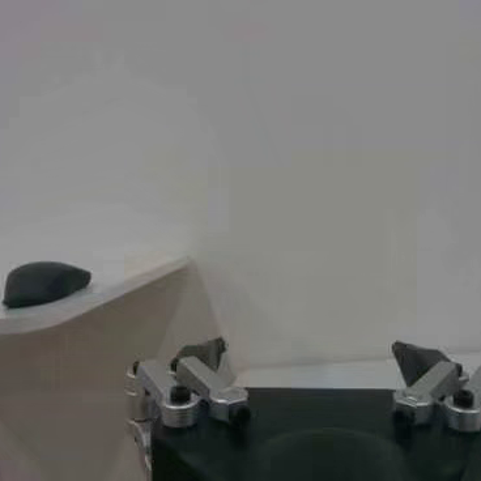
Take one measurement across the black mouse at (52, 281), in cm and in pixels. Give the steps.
Physical span ≈ 9.0 cm
Endpoints: (6, 288), (90, 276)
Span in pixels = sqrt((90 - 6)^2 + (288 - 276)^2) = 85 px
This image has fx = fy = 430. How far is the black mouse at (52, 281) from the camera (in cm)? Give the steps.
Distance from the camera = focal length * physical span / span in pixels = 430 * 9.0 / 85 = 45.5 cm
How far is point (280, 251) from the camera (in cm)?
70.1
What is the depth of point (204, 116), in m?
0.684
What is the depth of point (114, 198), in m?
0.733
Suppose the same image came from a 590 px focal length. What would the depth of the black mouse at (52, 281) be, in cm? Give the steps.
Distance from the camera = focal length * physical span / span in pixels = 590 * 9.0 / 85 = 62.5 cm
